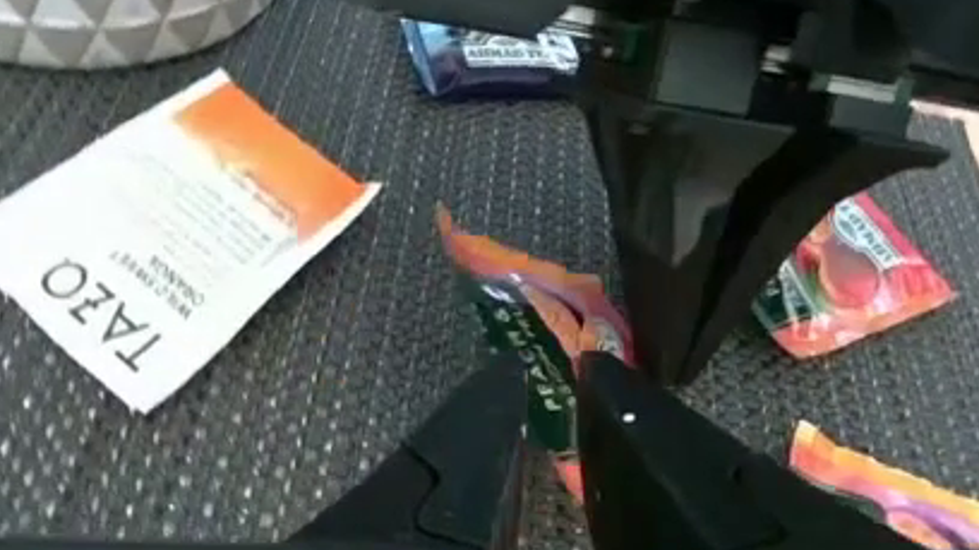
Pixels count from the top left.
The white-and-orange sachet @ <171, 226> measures 8 centimeters across.
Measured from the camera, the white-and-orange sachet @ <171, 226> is 20 centimeters away.
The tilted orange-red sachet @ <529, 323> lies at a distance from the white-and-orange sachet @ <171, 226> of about 9 centimeters.
